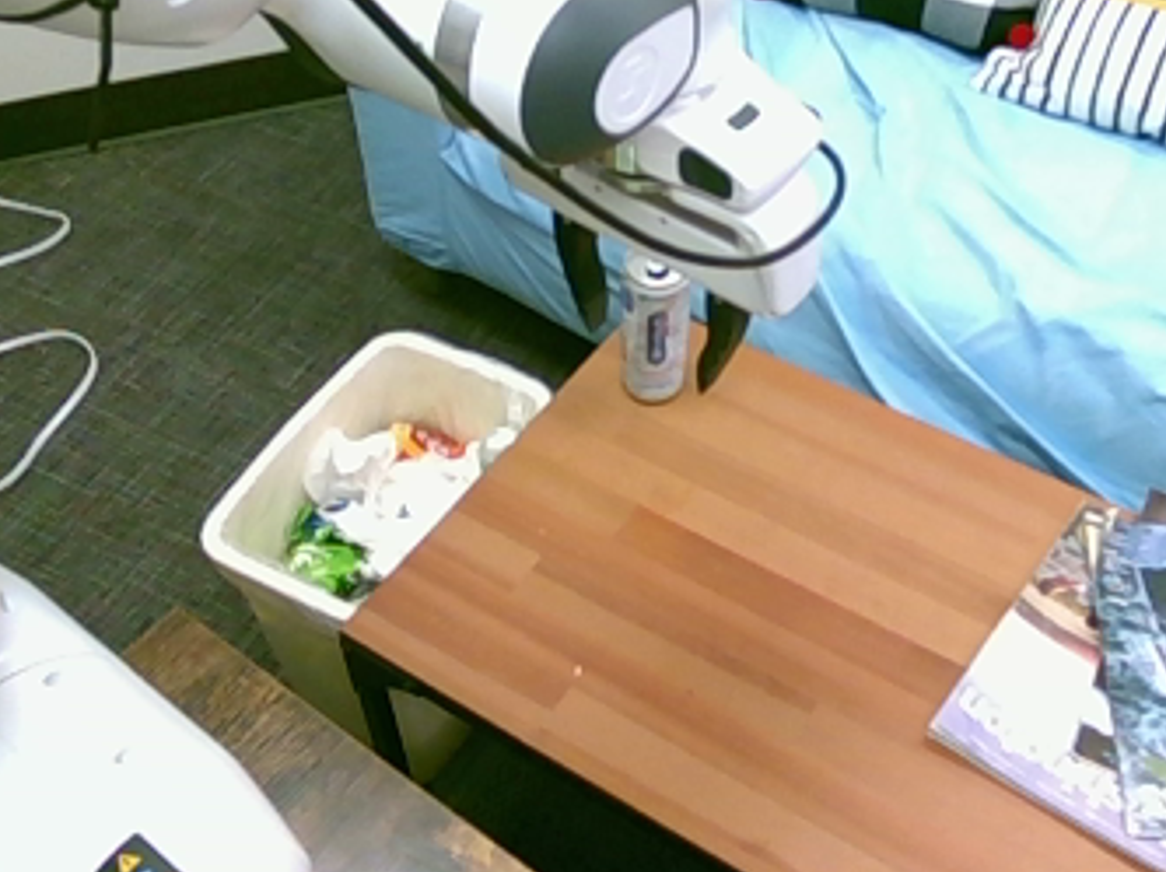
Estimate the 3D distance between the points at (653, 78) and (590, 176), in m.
0.174
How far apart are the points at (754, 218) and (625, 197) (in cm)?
9.5
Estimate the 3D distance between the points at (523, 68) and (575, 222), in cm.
25.0
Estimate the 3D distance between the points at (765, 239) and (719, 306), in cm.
8.5
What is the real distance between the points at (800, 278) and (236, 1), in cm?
40.1
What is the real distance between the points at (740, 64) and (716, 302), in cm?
13.6
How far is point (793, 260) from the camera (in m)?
0.715
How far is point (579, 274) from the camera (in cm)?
84.7
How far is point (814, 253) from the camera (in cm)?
73.2
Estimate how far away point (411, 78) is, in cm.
60.8
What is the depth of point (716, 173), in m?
0.680
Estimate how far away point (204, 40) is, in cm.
40.1
